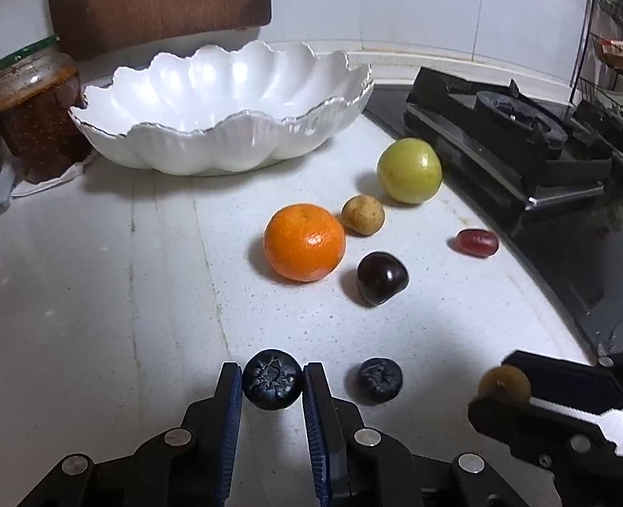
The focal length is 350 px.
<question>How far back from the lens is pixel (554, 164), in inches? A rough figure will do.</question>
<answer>~9 inches.</answer>
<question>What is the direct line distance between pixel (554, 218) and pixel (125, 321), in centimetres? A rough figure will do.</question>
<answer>~35 centimetres.</answer>
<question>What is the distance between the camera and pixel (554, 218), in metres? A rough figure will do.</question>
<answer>~0.26 metres.</answer>
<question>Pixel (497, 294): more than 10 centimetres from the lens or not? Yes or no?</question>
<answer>Yes.</answer>
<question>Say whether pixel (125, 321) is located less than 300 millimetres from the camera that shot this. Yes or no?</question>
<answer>Yes.</answer>
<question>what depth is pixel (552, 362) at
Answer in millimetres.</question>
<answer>~108 millimetres.</answer>
